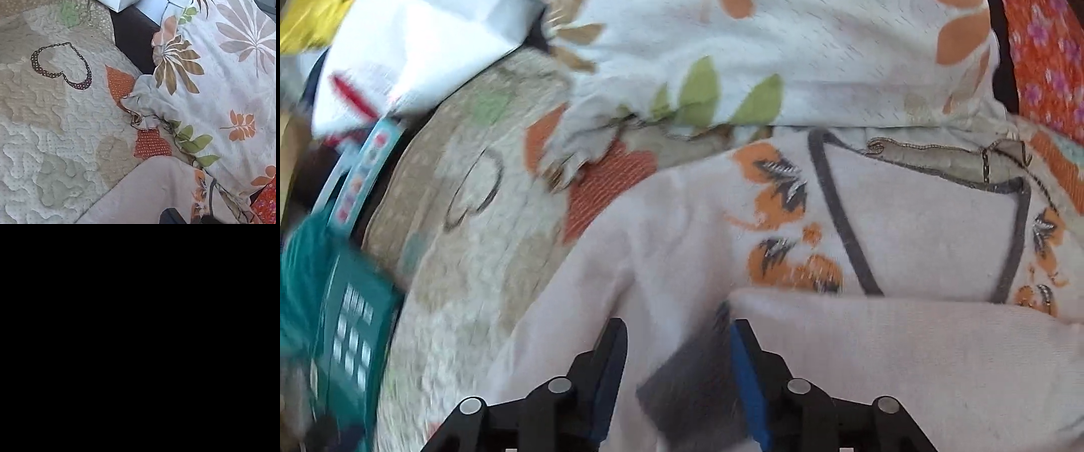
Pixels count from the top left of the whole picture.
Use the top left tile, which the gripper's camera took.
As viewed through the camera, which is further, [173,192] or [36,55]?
[173,192]

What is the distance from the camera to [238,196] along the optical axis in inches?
19.24

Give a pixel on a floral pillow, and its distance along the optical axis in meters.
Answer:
(235, 79), 0.427 meters

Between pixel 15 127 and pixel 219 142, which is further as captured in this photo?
pixel 219 142

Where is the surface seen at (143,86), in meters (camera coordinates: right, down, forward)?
(0.013, -0.050, 0.443)

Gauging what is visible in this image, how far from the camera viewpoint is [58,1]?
1.372 ft

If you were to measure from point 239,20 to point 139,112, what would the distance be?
0.962ft

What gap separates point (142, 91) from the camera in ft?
1.420

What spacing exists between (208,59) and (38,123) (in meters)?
0.342

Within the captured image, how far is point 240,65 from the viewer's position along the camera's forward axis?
0.421 meters

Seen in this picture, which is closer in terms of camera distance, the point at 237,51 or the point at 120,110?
the point at 120,110

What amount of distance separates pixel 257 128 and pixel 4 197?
0.464 meters

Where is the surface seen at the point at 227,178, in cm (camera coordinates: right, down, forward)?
(20.5, 13.5, 45.8)

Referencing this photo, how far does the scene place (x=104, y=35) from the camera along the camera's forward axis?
0.523 m

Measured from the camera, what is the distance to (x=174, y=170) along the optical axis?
39.1 centimetres

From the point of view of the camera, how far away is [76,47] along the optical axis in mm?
404

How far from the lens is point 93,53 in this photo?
432 millimetres

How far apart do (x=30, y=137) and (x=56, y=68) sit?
13.9 centimetres
